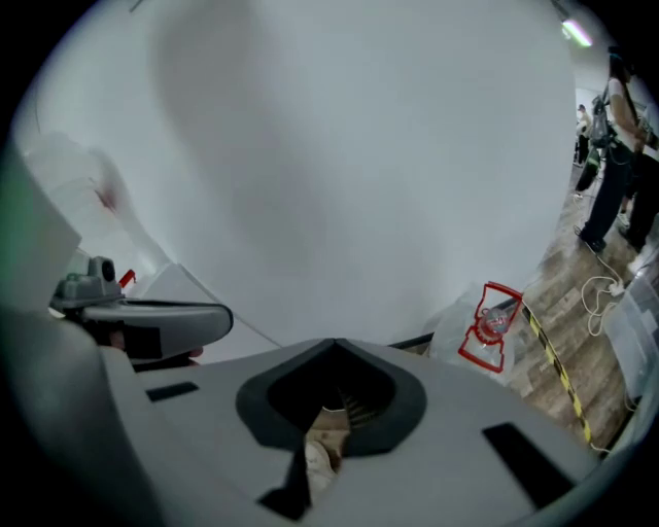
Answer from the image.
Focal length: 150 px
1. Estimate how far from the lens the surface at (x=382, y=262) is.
34.3 cm
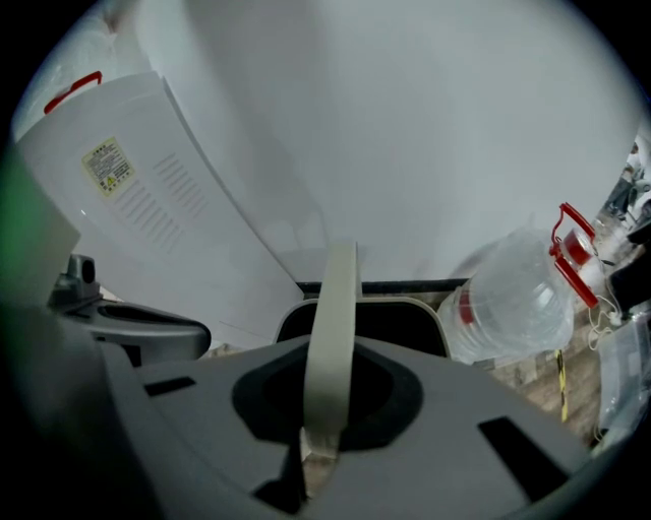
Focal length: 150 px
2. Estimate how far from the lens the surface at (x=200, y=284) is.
23.6 cm
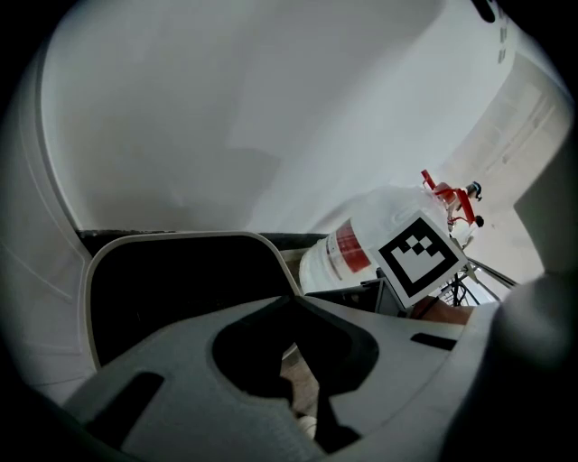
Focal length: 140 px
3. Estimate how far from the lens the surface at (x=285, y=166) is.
22.4 cm
